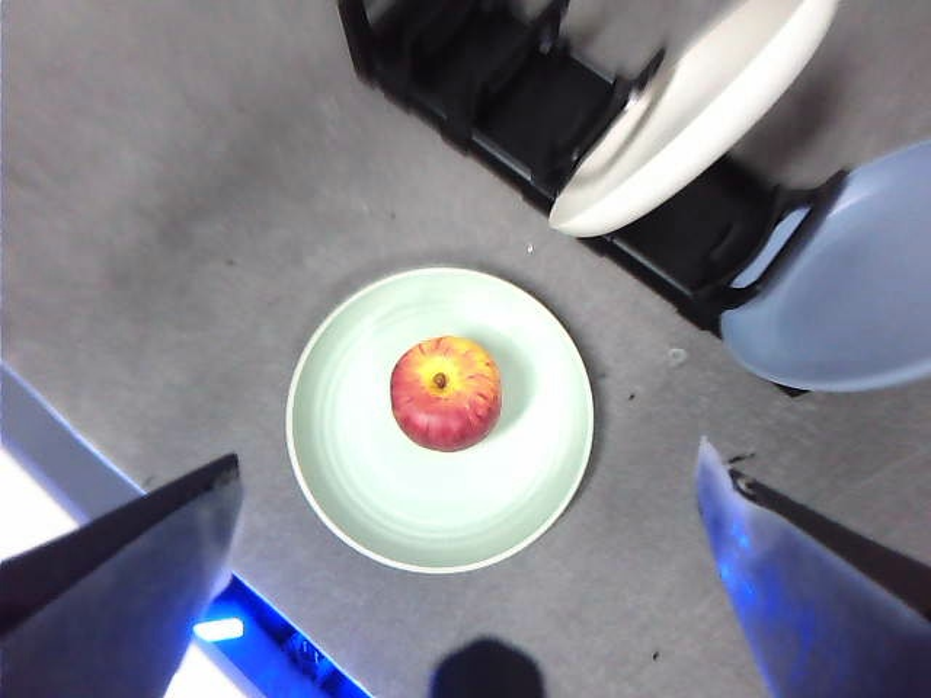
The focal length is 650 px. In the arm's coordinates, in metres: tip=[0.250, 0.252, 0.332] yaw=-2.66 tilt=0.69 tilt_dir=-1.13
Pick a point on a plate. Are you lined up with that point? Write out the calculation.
Plate: pixel (422, 509)
Where the gripper would land, going straight down: (454, 532)
Error right in the picture ≈ -0.021 m
Error up in the picture ≈ 0.014 m
Picture right, in the arm's axes = (cos(yaw), sin(yaw)) = (cos(-2.66), sin(-2.66)) = (-0.886, -0.463)
Picture up, in the arm's axes = (-sin(yaw), cos(yaw)) = (0.463, -0.886)
Move = error right × picture right + error up × picture up = -0.021 × (-0.886, -0.463) + 0.014 × (0.463, -0.886) = (0.025, -0.003) m
Target = tip + move = (0.250, 0.252) + (0.025, -0.003) = (0.275, 0.249) m
Length of the move = √(0.025² + (-0.003)²) = 0.025 m
Lined up (within 0.02 m)? 0.025 ≥ 0.02, so no
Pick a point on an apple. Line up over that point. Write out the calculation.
Apple: pixel (444, 378)
Where the gripper would land, going straight down: (454, 532)
Error right in the picture ≈ -0.009 m
Error up in the picture ≈ 0.085 m
Picture right, in the arm's axes = (cos(yaw), sin(yaw)) = (cos(-2.66), sin(-2.66)) = (-0.886, -0.463)
Picture up, in the arm's axes = (-sin(yaw), cos(yaw)) = (0.463, -0.886)
Move = error right × picture right + error up × picture up = -0.009 × (-0.886, -0.463) + 0.085 × (0.463, -0.886) = (0.047, -0.071) m
Target = tip + move = (0.250, 0.252) + (0.047, -0.071) = (0.297, 0.181) m
Length of the move = √(0.047² + (-0.071)²) = 0.085 m
Lined up before the move (within 0.02 m)? 0.085 ≥ 0.02, so no
